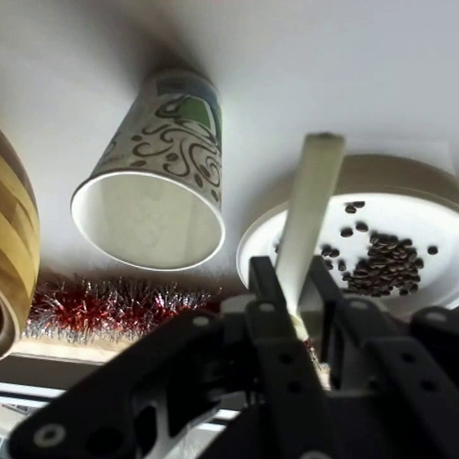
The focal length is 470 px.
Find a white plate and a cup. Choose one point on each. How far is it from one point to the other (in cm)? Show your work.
White plate: at (434, 224), depth ≈ 38.9 cm
Cup: at (153, 234), depth ≈ 29.1 cm
Offset across the image ≈ 22.3 cm
Depth offset = 38.9 − 29.1 = 9.8 cm
Distance = √(offset across the image² + depth offset²) = √(22.3² + 9.8²) = 24.4 cm
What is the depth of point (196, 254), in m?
0.282
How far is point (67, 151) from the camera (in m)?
0.389
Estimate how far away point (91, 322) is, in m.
0.599
